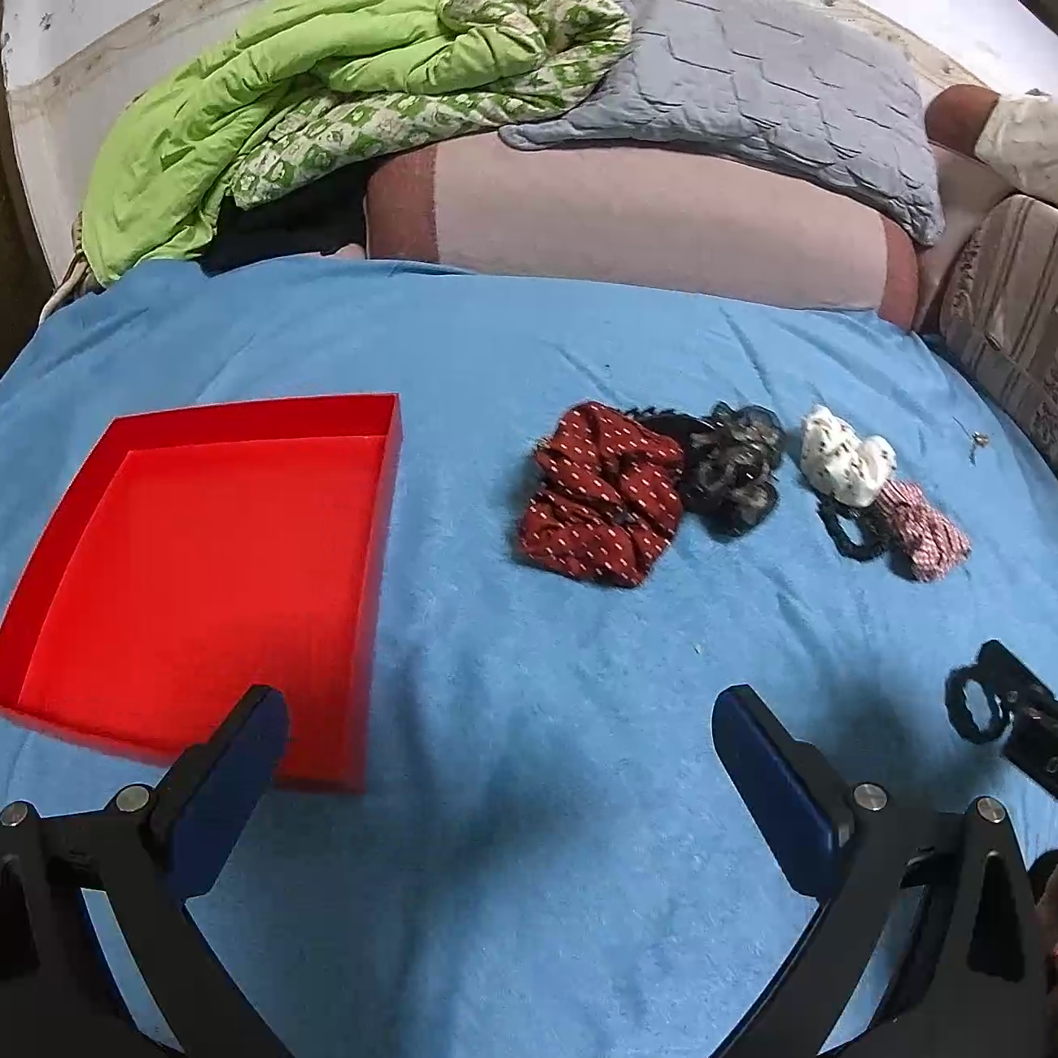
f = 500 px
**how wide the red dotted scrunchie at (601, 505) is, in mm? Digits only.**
77

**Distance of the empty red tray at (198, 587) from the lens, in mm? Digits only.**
245

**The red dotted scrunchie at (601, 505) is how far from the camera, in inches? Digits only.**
9.5

